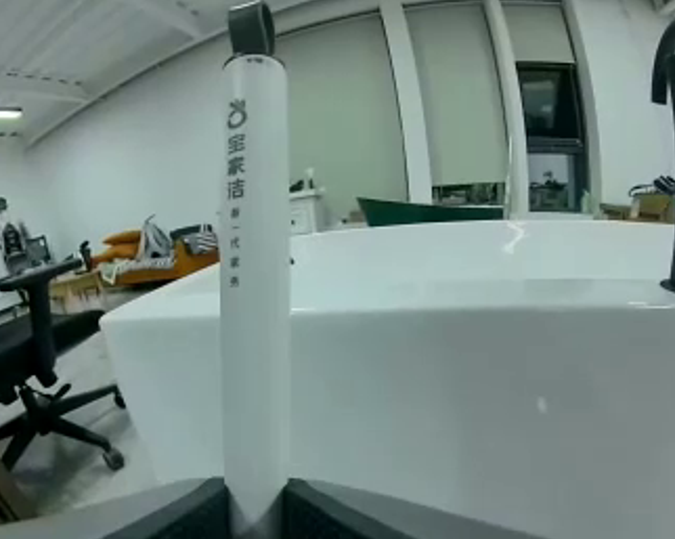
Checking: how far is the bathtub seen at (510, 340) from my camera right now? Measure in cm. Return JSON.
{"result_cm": 21.1}
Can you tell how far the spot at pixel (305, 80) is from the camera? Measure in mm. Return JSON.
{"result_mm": 3032}
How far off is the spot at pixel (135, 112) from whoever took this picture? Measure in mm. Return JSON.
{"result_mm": 3238}
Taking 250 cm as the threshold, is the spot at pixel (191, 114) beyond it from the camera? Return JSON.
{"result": true}
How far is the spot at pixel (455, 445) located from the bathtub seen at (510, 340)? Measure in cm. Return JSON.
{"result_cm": 9.5}
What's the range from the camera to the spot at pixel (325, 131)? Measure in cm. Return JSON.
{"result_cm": 312.3}
